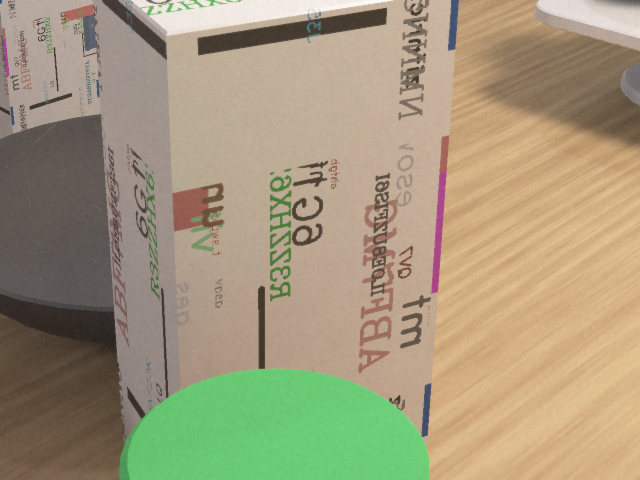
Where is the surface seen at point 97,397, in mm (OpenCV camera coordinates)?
(-84, 60, 505)

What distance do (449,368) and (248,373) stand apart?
0.624 ft

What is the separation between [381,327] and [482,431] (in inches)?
3.24

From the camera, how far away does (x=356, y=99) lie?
0.39 metres

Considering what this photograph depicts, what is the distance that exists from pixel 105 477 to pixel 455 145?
31.5 cm

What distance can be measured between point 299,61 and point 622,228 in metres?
0.30

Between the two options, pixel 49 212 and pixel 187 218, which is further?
pixel 49 212

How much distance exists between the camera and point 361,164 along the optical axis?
0.40 m

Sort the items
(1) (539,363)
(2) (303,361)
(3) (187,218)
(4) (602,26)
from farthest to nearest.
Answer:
(4) (602,26)
(1) (539,363)
(2) (303,361)
(3) (187,218)

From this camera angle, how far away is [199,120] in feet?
1.20

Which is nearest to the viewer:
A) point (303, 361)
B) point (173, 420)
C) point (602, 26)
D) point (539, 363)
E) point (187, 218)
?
point (173, 420)

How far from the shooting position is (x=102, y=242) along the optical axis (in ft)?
1.97

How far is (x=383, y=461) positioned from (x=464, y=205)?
34.1cm

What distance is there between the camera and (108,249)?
596 mm

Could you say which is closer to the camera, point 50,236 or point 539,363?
point 539,363

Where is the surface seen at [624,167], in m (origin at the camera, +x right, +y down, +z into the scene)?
(0.158, -0.038, 0.688)

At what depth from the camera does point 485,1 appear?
91.3 cm

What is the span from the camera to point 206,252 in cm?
38.6

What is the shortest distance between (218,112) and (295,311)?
0.08 meters

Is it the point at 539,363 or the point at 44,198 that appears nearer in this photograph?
the point at 539,363

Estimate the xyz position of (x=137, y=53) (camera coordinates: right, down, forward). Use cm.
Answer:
(-5.1, -5.2, 37.3)

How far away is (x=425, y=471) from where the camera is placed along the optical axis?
0.32 meters

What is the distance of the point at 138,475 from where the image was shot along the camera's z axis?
31.2 centimetres
